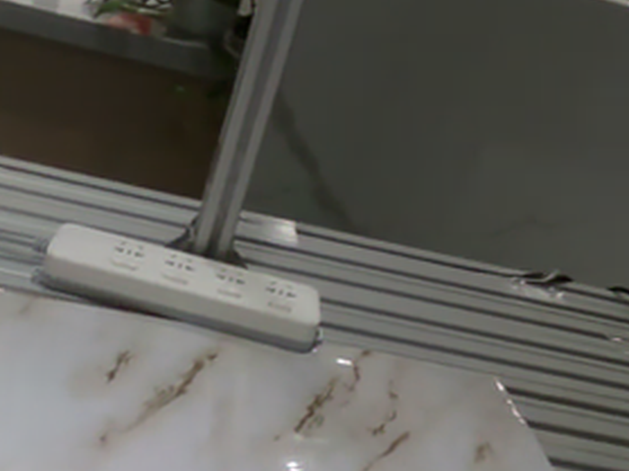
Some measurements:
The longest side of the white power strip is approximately 21.6 cm.
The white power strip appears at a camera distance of 78.9 cm.
